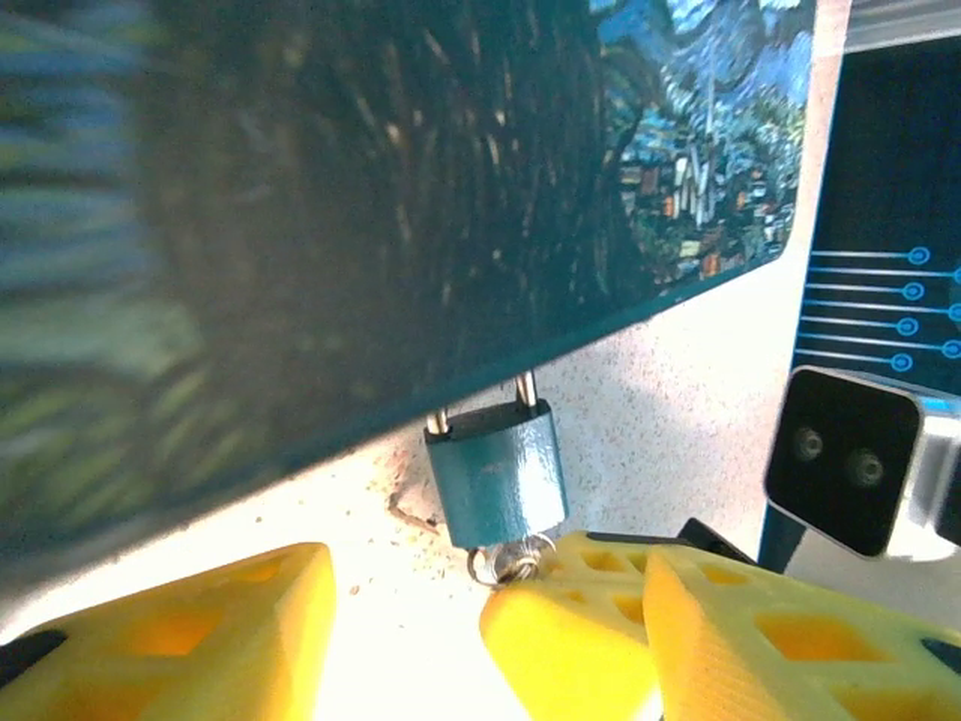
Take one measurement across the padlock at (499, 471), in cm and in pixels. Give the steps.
True size ≈ 2.6 cm
Edges: (482, 407), (518, 537)
Size in the image = √((518 - 482)² + (537 - 407)²) = 135 px
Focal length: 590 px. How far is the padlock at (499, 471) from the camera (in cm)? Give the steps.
Distance = focal length · true size / size in the image = 590 · 2.6 / 135 = 11.4 cm
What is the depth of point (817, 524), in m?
0.154
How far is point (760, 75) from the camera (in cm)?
9.5
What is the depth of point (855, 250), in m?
0.622
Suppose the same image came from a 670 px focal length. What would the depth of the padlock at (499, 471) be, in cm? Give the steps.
Distance = focal length · true size / size in the image = 670 · 2.6 / 135 = 12.9 cm
